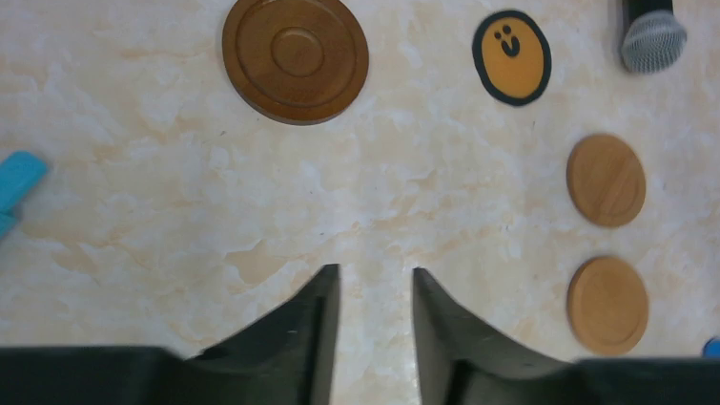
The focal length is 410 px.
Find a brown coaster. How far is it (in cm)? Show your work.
Pixel: (294, 40)
Opposite edges: (224, 59), (367, 59)
Apparent size = 367 − 224 = 143 px
Real size ≈ 10.7 cm
Distance from the camera = focal length × real size / apparent size = 410 × 10.7 / 143 = 30.7 cm
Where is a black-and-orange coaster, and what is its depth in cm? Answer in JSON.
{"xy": [510, 45], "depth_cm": 37.5}
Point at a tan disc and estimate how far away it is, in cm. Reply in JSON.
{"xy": [608, 309], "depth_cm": 37.5}
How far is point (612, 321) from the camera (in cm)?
37.5
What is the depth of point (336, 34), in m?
0.321
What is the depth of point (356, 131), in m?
0.327
